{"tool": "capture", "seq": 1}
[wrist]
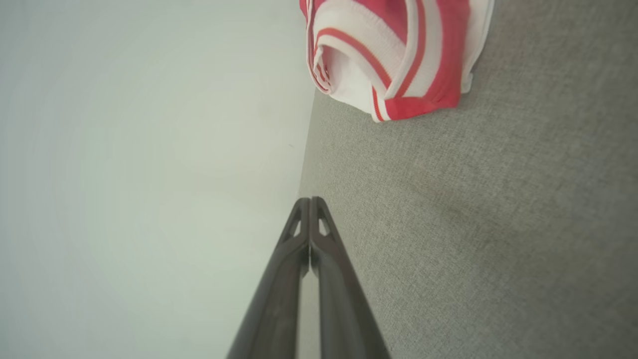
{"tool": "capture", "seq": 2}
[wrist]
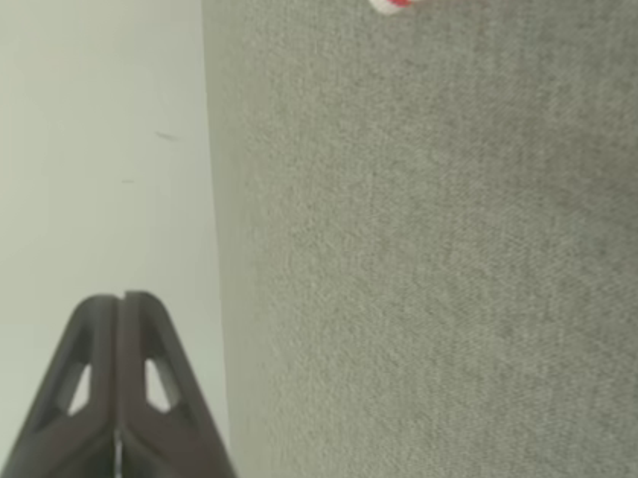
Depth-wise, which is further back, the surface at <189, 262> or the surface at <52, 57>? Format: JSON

{"answer": "surface at <189, 262>"}

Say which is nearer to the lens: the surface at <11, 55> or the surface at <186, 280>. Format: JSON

{"answer": "surface at <11, 55>"}

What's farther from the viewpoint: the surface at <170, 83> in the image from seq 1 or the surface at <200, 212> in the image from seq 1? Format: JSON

{"answer": "surface at <200, 212> in the image from seq 1"}

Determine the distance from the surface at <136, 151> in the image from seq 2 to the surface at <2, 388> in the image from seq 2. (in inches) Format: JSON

{"answer_in": 8.6}

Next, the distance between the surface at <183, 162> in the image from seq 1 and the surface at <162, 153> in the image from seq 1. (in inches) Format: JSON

{"answer_in": 1.7}

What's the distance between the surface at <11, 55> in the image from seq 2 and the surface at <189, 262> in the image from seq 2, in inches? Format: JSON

{"answer_in": 8.2}

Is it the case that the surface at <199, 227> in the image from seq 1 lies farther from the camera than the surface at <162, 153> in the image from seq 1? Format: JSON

{"answer": true}

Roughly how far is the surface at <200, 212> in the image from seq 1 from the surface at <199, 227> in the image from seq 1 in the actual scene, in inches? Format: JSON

{"answer_in": 1.6}

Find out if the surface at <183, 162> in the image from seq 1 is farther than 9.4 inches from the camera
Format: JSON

{"answer": true}

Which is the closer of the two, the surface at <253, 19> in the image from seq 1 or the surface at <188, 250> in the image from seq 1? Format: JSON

{"answer": "surface at <253, 19> in the image from seq 1"}

